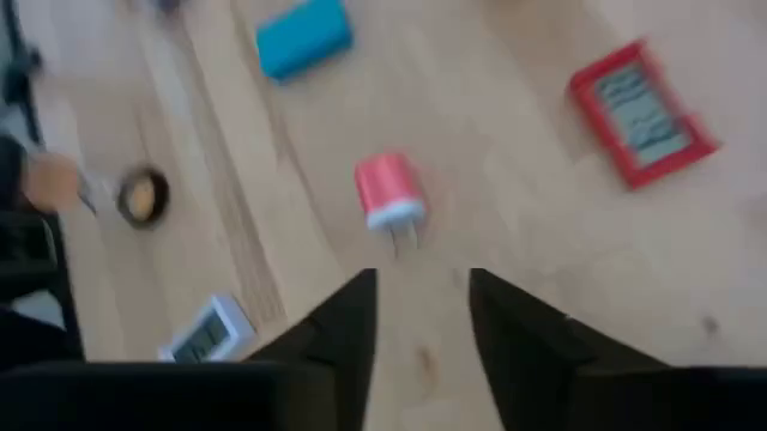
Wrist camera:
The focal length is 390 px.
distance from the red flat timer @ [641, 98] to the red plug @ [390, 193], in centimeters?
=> 12.2
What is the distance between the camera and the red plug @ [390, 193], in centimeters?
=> 19.3
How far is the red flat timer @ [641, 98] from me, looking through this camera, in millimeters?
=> 174
